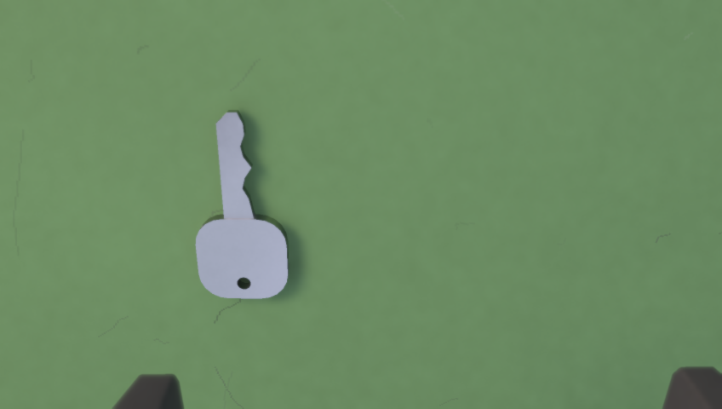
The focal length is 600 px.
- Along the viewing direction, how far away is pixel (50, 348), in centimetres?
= 18.7
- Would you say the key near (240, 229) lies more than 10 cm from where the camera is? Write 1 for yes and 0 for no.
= 1
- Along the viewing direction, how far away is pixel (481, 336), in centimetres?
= 18.6
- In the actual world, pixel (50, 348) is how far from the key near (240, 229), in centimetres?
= 7.7
